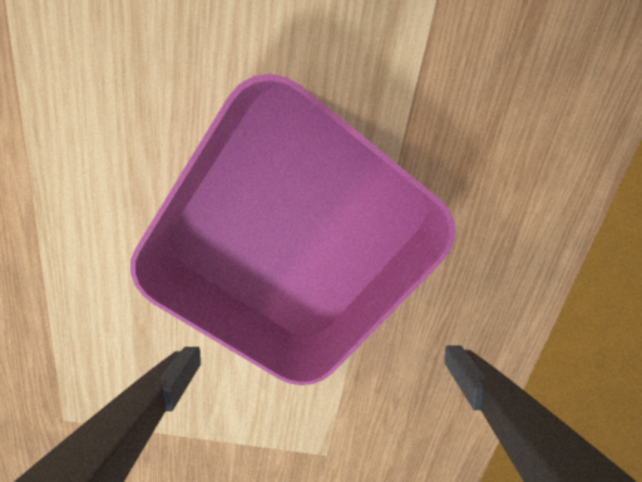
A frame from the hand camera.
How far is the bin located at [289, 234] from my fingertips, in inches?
Roughly 5.9 in
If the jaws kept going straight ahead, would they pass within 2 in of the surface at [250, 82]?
No
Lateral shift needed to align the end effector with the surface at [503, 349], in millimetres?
166 mm to the right
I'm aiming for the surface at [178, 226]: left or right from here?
Left
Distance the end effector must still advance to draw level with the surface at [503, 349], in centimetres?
Roughly 16.6 cm
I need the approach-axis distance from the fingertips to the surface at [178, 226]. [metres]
Roughly 0.148 m
